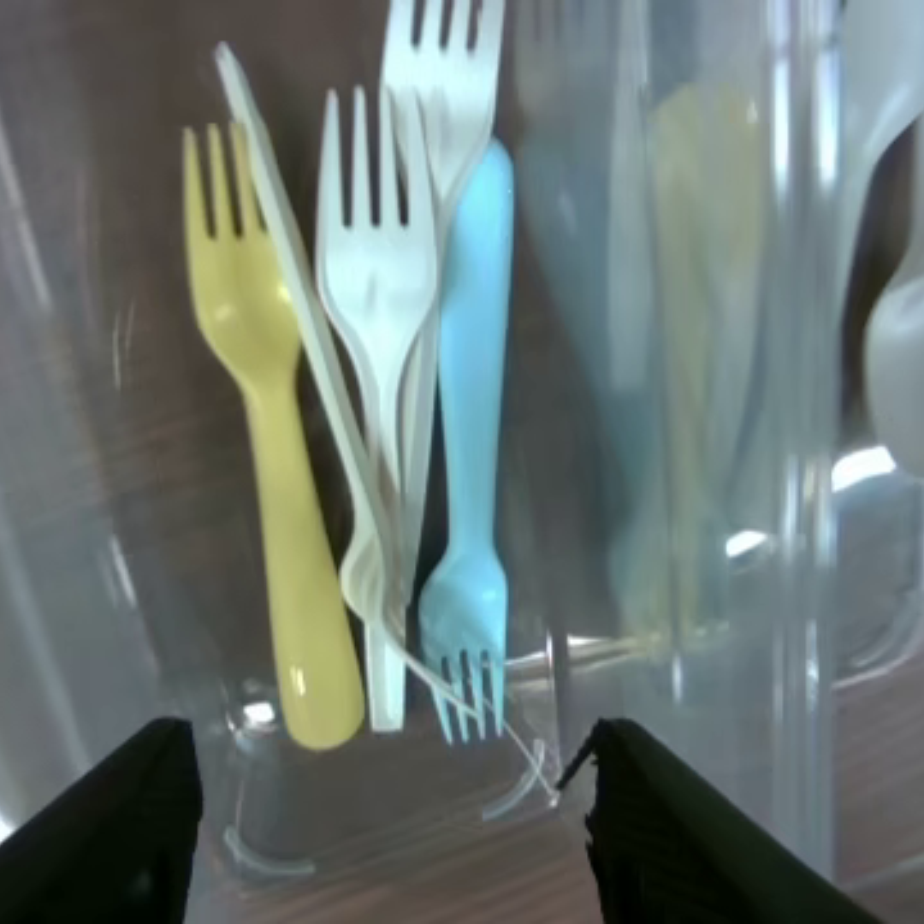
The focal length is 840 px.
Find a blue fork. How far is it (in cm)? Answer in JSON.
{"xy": [465, 591], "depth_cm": 22.9}
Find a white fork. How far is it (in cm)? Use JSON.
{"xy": [376, 252], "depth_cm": 19.5}
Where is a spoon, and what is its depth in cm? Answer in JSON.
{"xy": [922, 360], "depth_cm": 23.7}
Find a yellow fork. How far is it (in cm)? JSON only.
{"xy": [237, 291], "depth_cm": 19.1}
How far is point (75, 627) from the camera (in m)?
0.215
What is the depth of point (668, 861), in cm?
6.9
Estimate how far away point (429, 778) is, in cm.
25.3
